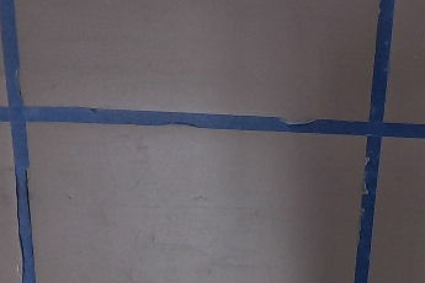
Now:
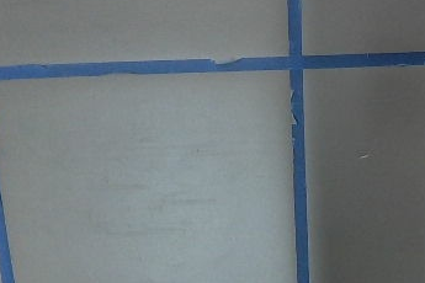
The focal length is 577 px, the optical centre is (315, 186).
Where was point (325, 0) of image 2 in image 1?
[415, 65]
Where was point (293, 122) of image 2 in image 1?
[365, 192]
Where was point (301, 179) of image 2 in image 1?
[365, 251]
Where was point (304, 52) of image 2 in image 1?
[386, 118]
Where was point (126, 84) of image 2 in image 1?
[184, 137]
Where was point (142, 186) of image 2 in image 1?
[191, 247]
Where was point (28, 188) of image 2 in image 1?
[64, 240]
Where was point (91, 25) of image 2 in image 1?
[151, 69]
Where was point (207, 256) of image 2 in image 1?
out of view
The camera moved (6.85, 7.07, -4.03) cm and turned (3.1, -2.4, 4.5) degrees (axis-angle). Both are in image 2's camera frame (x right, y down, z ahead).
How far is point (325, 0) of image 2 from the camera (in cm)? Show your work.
Same point in image 1: (415, 65)
Lens distortion: small
Without the rotation = (415, 65) rotated by (-3.1, 2.4, -4.5) degrees = (430, 88)
Shift in x = 430 - 325 = 105 px
Pixels from centre = 430 - 315 = 115 px
Depth = (focal length * move right - pixels from centre * move ahead) / shift = (577 * 6.85 - 115 * (-4.03)) / 105 = (3952.45 - (-463.45)) / 105 = 4415.9 / 105 = 42.1 cm
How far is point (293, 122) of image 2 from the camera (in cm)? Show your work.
Same point in image 1: (365, 192)
Lens distortion: small
Without the rotation = (365, 192) rotated by (-3.1, 2.4, -4.5) degrees = (391, 218)
Shift in x = 391 - 293 = 98 px
Pixels from centre = 391 - 315 = 76 px
Depth = (focal length * move right - pixels from centre * move ahead) / shift = (577 * 6.85 - 76 * (-4.03)) / 98 = (3952.45 - (-306.28)) / 98 = 4258.73 / 98 = 43.5 cm
